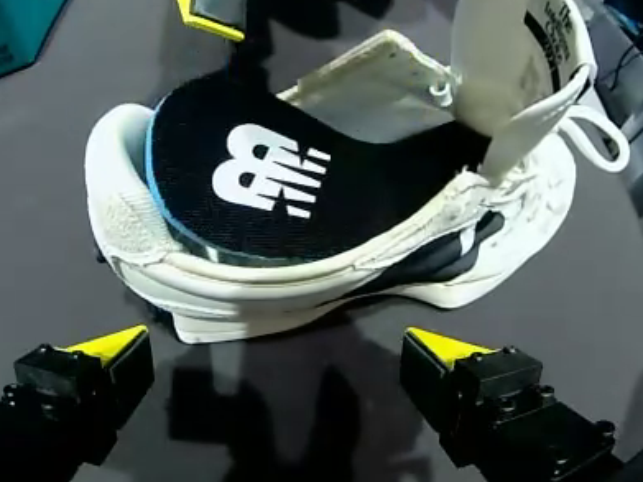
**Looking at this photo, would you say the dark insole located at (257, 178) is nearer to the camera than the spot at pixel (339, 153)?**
yes

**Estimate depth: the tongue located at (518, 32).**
9.2 centimetres

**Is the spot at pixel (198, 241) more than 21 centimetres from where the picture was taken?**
no

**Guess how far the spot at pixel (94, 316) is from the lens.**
17.1 centimetres

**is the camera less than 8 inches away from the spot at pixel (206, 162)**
yes

